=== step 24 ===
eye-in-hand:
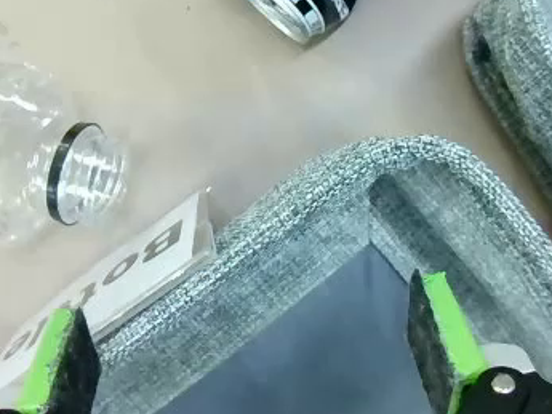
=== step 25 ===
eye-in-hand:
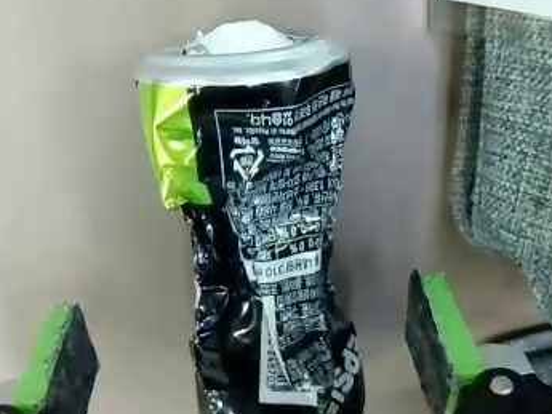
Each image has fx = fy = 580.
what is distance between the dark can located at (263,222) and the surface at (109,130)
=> I'd say 0.066 metres.
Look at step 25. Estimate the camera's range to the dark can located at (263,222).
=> It's about 0.143 metres away.
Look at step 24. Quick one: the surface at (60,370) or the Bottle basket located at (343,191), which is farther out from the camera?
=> I'd go with the Bottle basket located at (343,191).
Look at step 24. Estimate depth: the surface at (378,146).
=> It's about 0.173 metres away.
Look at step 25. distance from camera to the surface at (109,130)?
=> It's 0.177 metres away.
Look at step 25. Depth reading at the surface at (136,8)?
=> That's 0.164 metres.
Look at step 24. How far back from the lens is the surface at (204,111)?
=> Estimated at 0.252 metres.
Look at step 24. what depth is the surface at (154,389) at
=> Approximately 0.244 metres.
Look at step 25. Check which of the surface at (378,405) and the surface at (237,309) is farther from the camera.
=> That's the surface at (378,405).
